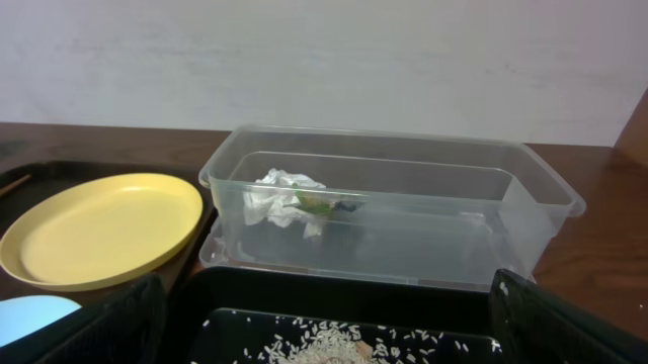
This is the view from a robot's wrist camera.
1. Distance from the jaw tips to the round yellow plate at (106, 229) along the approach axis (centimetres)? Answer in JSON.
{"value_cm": 23.1}
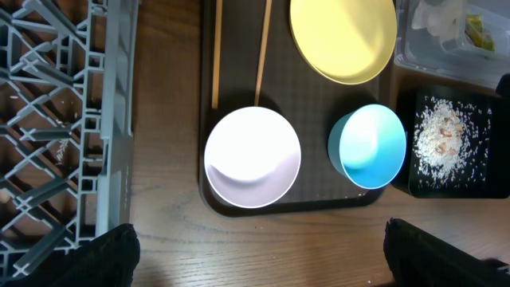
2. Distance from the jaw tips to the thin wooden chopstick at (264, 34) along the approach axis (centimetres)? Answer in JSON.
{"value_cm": 30.8}
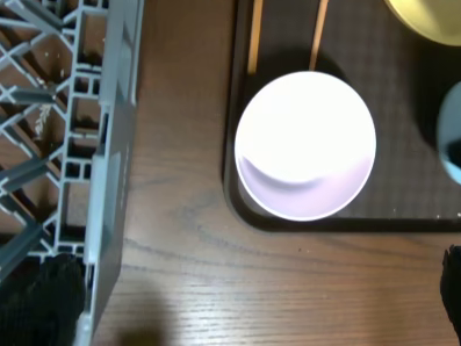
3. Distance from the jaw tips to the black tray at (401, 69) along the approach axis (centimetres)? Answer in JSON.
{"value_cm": 29.0}
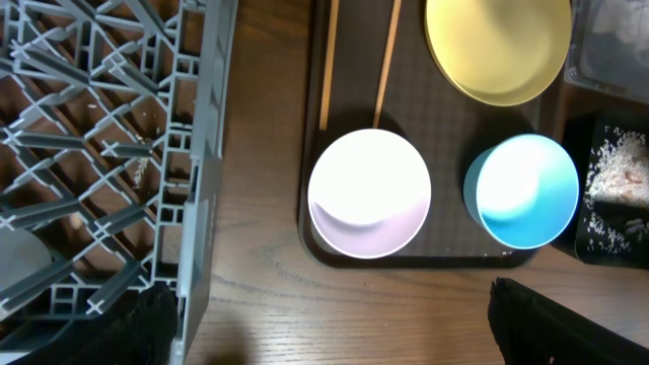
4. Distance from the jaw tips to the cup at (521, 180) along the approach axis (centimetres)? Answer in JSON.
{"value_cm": 27.7}
